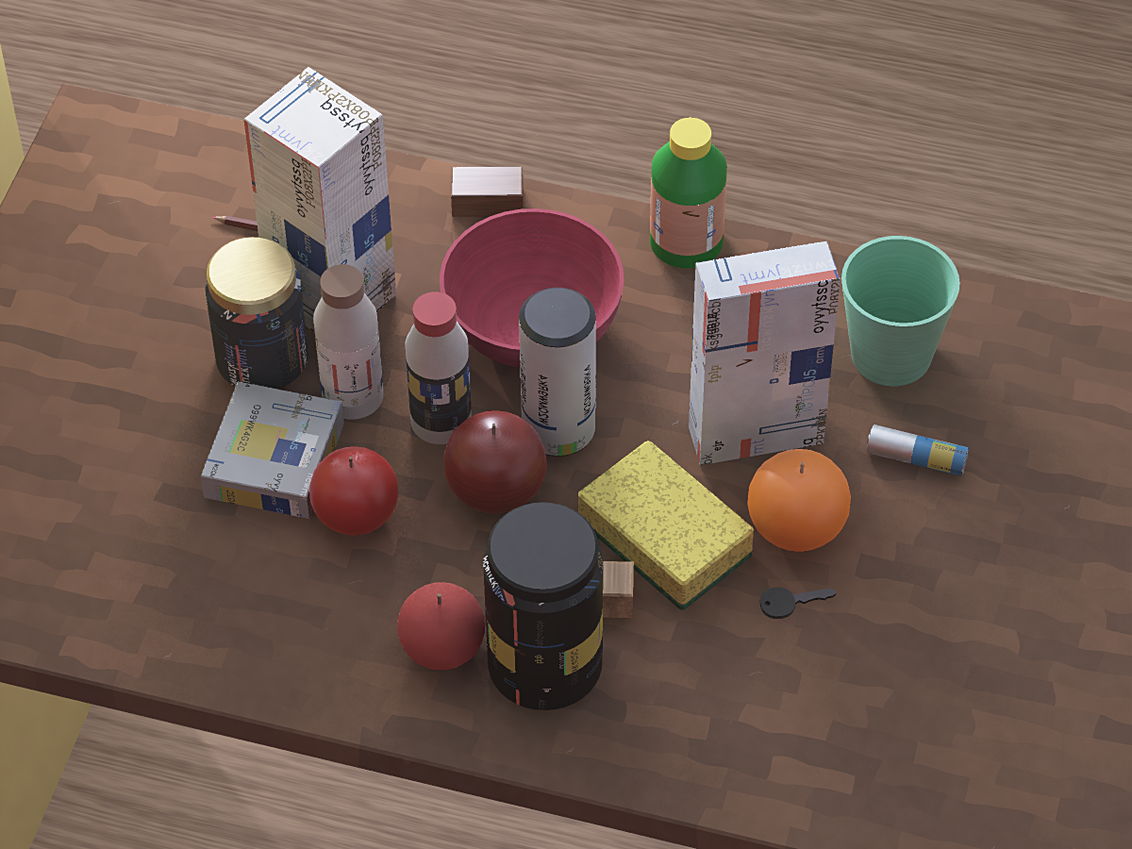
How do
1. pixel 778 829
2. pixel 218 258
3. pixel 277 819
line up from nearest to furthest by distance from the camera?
1. pixel 778 829
2. pixel 218 258
3. pixel 277 819

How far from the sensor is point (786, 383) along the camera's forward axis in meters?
2.185

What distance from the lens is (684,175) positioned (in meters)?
2.283

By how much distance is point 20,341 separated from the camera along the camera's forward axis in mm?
2315

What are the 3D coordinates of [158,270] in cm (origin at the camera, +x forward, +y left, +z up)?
(235.5, 30.7, 11.6)

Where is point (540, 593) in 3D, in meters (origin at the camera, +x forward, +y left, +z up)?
(2.005, 0.017, -0.109)

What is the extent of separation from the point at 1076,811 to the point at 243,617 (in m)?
0.583

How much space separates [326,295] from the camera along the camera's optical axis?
85.62 inches

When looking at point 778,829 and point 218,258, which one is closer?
point 778,829

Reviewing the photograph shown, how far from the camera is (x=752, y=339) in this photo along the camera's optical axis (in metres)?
2.137

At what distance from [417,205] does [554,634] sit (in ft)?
1.576

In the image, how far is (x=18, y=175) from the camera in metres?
2.414

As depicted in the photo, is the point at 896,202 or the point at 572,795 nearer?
the point at 572,795

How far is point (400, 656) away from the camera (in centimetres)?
214.5

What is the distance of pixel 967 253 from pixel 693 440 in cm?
125.2

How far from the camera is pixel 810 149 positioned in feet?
11.576

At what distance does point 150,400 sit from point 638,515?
0.378 metres
